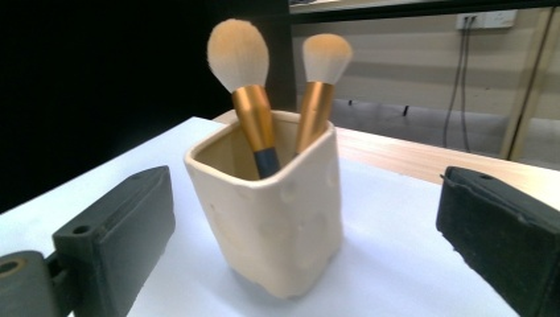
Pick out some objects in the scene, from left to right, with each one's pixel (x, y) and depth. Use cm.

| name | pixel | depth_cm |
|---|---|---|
| makeup brush | [237, 52] | 19.2 |
| cream ceramic cup | [280, 231] | 16.2 |
| makeup brush | [326, 57] | 16.8 |
| white power outlet | [478, 19] | 102.0 |
| white power outlet | [505, 19] | 98.0 |

